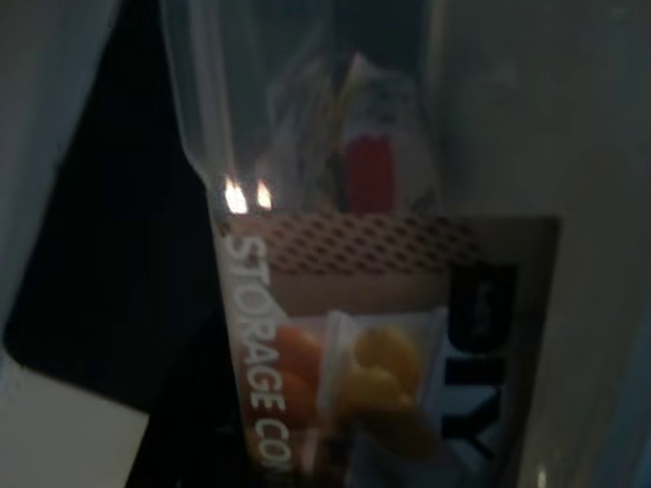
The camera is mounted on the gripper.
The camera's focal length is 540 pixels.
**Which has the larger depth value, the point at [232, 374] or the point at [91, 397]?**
point at [91, 397]

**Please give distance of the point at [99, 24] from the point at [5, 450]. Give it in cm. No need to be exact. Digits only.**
39

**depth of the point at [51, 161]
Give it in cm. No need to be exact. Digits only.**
48

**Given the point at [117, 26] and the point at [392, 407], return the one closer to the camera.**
point at [392, 407]

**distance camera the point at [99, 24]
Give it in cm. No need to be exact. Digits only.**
46

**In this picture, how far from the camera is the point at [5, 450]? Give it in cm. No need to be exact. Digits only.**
51

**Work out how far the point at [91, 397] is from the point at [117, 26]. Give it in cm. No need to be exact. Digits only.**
33

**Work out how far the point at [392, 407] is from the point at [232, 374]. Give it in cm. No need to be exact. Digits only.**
2

